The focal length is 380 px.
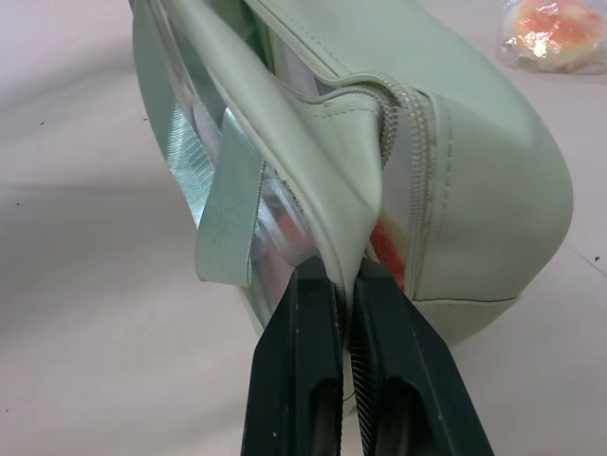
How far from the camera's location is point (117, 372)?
199 mm

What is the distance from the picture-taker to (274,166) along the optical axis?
86 millimetres

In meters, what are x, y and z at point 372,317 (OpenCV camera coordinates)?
(0.013, 0.016, 0.068)

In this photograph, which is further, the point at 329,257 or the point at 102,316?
the point at 102,316

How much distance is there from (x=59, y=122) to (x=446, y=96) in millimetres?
359

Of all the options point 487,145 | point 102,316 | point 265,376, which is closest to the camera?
point 265,376

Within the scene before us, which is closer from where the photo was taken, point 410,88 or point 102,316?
point 410,88

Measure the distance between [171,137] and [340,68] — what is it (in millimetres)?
119

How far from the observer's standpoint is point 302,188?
0.263 ft

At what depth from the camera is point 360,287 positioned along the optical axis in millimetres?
74

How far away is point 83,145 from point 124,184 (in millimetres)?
69

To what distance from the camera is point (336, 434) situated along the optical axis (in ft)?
0.21

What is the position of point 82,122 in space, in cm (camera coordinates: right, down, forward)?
(-19.4, -9.6, 33.2)

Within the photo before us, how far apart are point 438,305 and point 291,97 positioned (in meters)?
0.07

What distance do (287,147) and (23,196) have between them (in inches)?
11.14

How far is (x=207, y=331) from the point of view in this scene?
8.33 inches

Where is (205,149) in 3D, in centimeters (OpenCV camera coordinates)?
(-4.3, -3.7, 17.3)

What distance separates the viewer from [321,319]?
2.68 inches

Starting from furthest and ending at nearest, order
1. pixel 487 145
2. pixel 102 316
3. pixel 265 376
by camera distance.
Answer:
pixel 102 316 → pixel 487 145 → pixel 265 376

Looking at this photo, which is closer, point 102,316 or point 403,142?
point 403,142

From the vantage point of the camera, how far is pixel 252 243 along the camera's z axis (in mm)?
135

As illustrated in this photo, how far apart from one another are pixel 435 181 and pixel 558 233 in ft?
0.18

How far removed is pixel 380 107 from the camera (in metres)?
0.09
